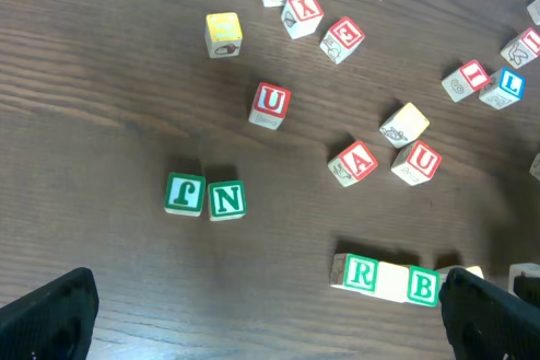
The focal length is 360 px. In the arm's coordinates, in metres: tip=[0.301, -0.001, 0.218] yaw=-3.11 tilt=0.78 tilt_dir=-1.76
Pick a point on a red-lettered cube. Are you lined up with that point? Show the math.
Red-lettered cube: pixel (354, 163)
Going straight down, the gripper lands at: (206, 276)
Error right in the image ≈ 0.128 m
Error up in the image ≈ 0.102 m
Image right, in the arm's axes = (cos(yaw), sin(yaw)) = (cos(-3.11), sin(-3.11)) = (-1.000, -0.032)
Image up, in the arm's axes = (-sin(yaw), cos(yaw)) = (0.032, -1.000)
Move = error right × image right + error up × image up = 0.128 × (-1.000, -0.032) + 0.102 × (0.032, -1.000) = (-0.125, -0.106) m
New position = tip + move = (0.301, -0.001) + (-0.125, -0.106) = (0.176, -0.107) m
Distance to move = √((-0.125)² + (-0.106)²) = 0.164 m
Lined up (within 0.02 m)? 0.164 ≥ 0.02, so no
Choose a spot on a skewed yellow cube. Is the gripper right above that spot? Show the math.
Skewed yellow cube: pixel (223, 30)
Going straight down, the gripper lands at: (206, 276)
Error right in the image ≈ 0.000 m
Error up in the image ≈ 0.225 m
Image right, in the arm's axes = (cos(yaw), sin(yaw)) = (cos(-3.11), sin(-3.11)) = (-1.000, -0.032)
Image up, in the arm's axes = (-sin(yaw), cos(yaw)) = (0.032, -1.000)
Move = error right × image right + error up × image up = 0.000 × (-1.000, -0.032) + 0.225 × (0.032, -1.000) = (0.007, -0.225) m
New position = tip + move = (0.301, -0.001) + (0.007, -0.225) = (0.308, -0.226) m
Distance to move = √(0.007² + (-0.225)²) = 0.225 m
Lined up (within 0.02 m)? 0.225 ≥ 0.02, so no
